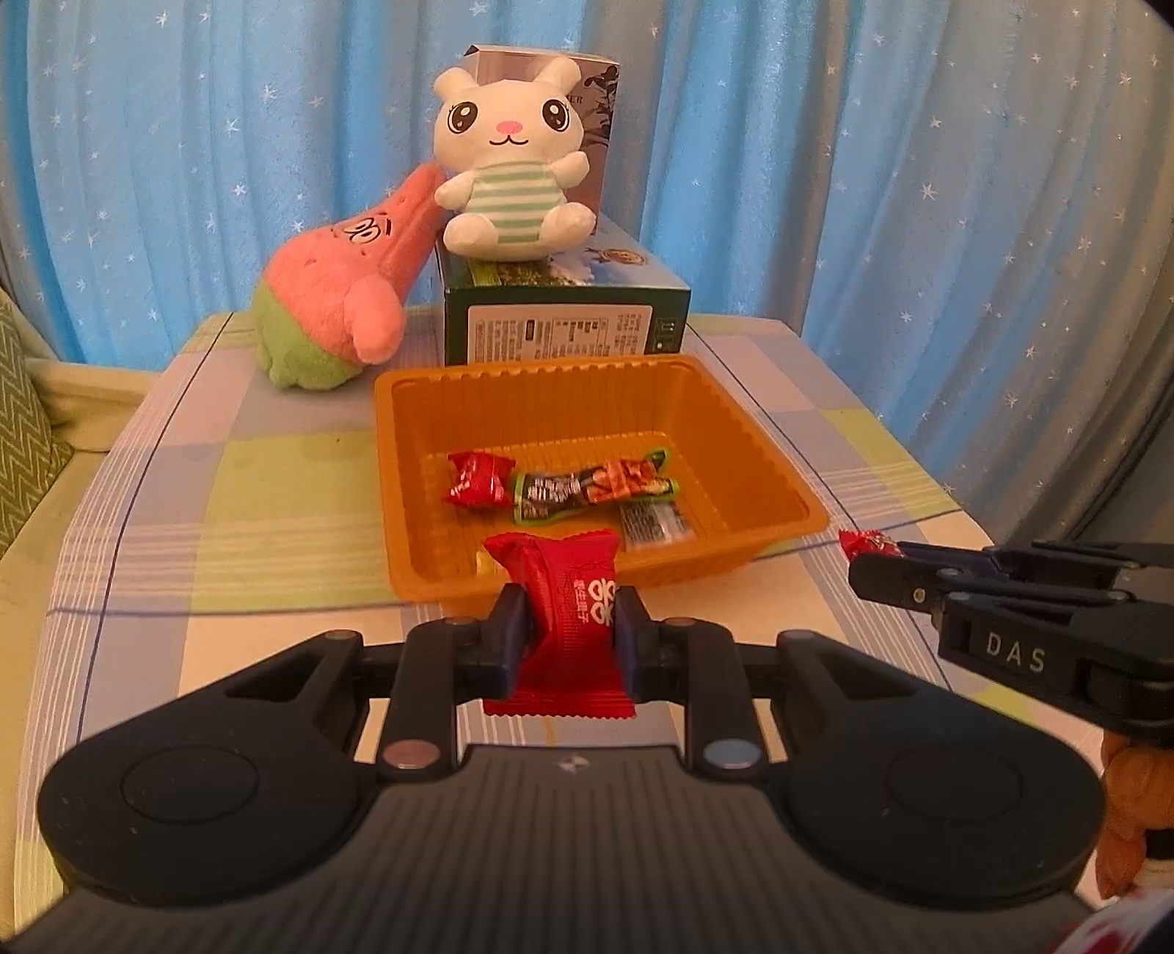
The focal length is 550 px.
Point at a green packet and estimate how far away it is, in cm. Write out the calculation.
Position in the image: (544, 498)
Edge pixels: (514, 501), (661, 475)
Apparent size = √((661 − 514)² + (501 − 475)²) = 149 px
Actual size ≈ 10.3 cm
Depth = focal length × actual size / apparent size = 550 × 10.3 / 149 = 38.0 cm
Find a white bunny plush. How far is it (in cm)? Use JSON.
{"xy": [511, 137], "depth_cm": 36.1}
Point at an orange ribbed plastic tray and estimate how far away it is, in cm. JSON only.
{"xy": [564, 415], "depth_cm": 44.8}
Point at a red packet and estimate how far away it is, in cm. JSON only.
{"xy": [569, 674], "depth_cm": 14.0}
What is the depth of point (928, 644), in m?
0.337
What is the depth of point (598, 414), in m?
0.457
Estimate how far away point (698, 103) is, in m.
0.608
